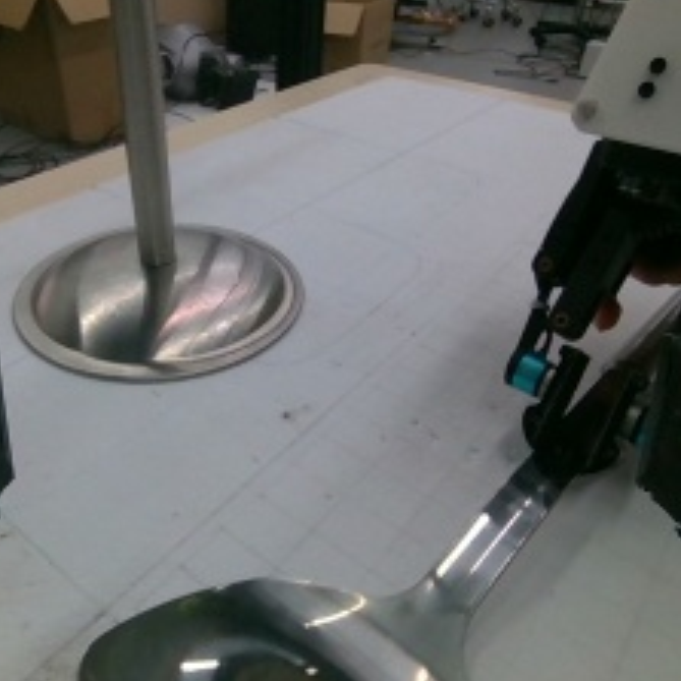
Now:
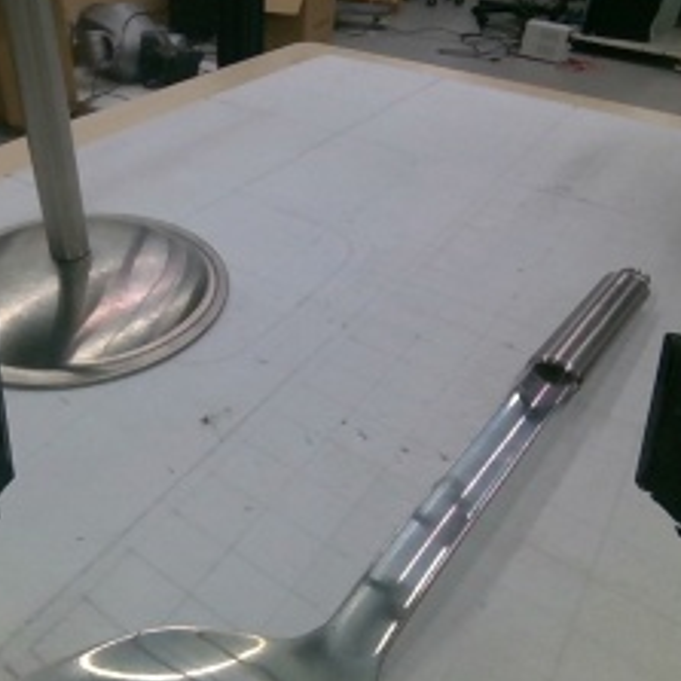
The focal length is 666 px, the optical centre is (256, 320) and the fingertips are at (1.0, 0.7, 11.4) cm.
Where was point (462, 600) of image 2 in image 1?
[532, 587]
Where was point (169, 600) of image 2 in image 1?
[258, 572]
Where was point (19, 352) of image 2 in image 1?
[112, 348]
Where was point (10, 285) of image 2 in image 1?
[102, 287]
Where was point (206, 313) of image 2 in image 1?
[285, 317]
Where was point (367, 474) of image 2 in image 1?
[439, 471]
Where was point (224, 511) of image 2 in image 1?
[306, 497]
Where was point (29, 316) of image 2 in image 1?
[121, 314]
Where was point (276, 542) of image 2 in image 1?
[356, 526]
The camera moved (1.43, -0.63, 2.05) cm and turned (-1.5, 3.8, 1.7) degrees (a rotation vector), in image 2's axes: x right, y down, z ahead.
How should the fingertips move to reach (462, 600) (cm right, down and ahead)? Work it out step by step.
In image 1: (532, 587)
Lens distortion: small
Without the rotation = (532, 587) rotated by (1.5, -3.8, -1.7) degrees = (486, 553)
Shift in y = 553 - 600 = -47 px
Pixels from centre = 553 - 320 = 233 px
Depth = (focal length · move down - pixels from centre · move ahead) / shift = (666 · (-0.63) - 233 · 2.05) / (-47) = (-419.58 - 477.65) / (-47) = -897.23 / (-47) = 19.1 cm
Right of the camera = (x - centre x) · depth / focal length = (462 - 256) · 19.1 / 666 = 5.9 cm
Down from the camera = (y - centre y) · depth / focal length = (600 - 320) · 19.1 / 666 = 8.0 cm
Offset = (right, down, depth) - fingertips = (5.9, 8.0, 19.1) - (1.0, 0.7, 11.4) = (4.9, 7.3, 7.7) cm
Is that point where the fingertips would close? no
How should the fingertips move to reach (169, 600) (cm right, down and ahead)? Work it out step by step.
In image 1: (258, 572)
Lens distortion: small
Without the rotation = (258, 572) rotated by (1.5, -3.8, -1.7) degrees = (221, 553)
Shift in x = 221 - 169 = 52 px
Pixels from centre = 221 - 256 = -35 px
Depth = (focal length · move right - pixels from centre · move ahead) / shift = (666 · 1.43 - (-35) · 2.05) / 52 = (952.38 - (-71.75)) / 52 = 1024.13 / 52 = 19.7 cm
Right of the camera = (x - centre x) · depth / focal length = (169 - 256) · 19.7 / 666 = -2.6 cm
Down from the camera = (y - centre y) · depth / focal length = (600 - 320) · 19.7 / 666 = 8.3 cm
Offset = (right, down, depth) - fingertips = (-2.6, 8.3, 19.7) - (1.0, 0.7, 11.4) = (-3.6, 7.6, 8.3) cm
Is that point where the fingertips would close? no
